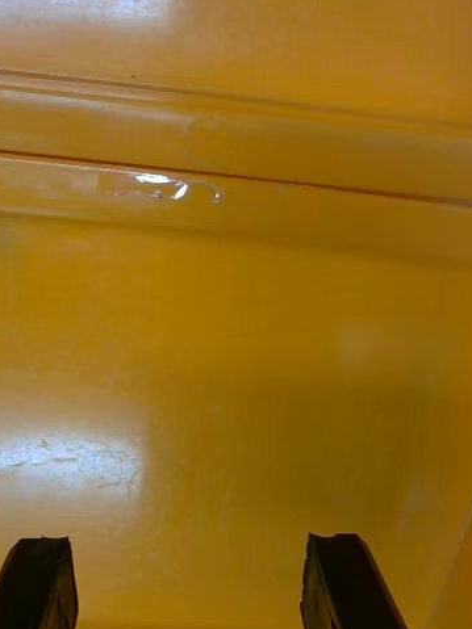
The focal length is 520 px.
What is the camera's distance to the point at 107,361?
215 mm

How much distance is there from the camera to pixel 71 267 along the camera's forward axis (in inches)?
7.87

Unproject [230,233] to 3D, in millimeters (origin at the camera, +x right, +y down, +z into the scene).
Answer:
(-2, -31, 200)

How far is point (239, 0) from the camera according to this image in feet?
0.564

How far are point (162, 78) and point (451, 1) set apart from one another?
101mm

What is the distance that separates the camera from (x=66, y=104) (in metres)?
0.176

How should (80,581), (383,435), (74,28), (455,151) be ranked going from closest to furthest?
(74,28), (455,151), (383,435), (80,581)

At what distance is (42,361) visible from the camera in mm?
213

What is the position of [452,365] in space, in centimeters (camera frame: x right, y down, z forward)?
(9.2, 2.2, 22.7)

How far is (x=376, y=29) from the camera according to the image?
17.9 cm

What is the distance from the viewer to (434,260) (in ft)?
0.688

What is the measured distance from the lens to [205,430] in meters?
0.231

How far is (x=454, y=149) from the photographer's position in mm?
193

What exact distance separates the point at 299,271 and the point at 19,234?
0.362ft

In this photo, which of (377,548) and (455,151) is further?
(377,548)

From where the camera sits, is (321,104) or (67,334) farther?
(67,334)

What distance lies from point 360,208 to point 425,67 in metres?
0.052

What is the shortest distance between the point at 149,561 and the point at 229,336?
0.128 metres

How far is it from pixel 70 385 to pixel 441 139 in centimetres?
17.5

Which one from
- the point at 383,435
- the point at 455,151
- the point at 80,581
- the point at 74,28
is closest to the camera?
the point at 74,28

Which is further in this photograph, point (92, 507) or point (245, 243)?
point (92, 507)

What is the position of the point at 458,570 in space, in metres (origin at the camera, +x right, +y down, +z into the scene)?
(0.110, 0.128, 0.267)

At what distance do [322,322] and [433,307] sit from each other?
4.5 centimetres
